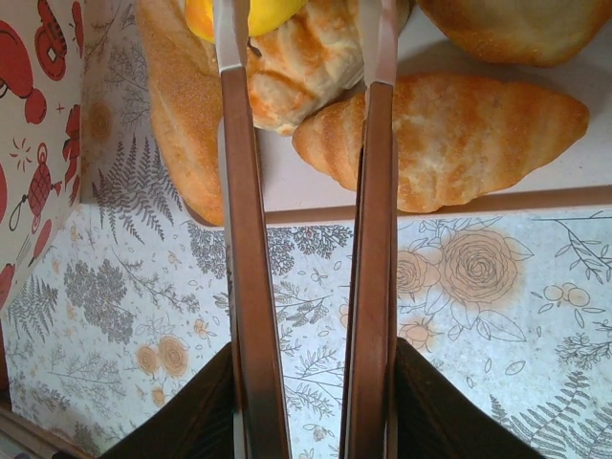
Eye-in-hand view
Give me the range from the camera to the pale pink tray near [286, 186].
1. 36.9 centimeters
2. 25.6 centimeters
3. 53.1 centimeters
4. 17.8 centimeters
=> 2.
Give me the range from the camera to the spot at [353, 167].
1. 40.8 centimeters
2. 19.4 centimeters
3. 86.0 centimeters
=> 2.
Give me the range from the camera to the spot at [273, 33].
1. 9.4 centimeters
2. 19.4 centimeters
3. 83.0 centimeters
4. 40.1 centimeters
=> 2.
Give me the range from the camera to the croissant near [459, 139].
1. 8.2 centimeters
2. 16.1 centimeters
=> 2.
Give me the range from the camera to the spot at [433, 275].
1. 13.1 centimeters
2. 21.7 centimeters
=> 2.
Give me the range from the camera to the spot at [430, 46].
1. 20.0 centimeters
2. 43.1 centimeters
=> 1.
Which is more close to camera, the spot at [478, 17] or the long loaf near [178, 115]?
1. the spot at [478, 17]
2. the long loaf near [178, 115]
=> 1.
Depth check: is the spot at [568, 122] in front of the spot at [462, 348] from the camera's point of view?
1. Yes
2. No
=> 1.
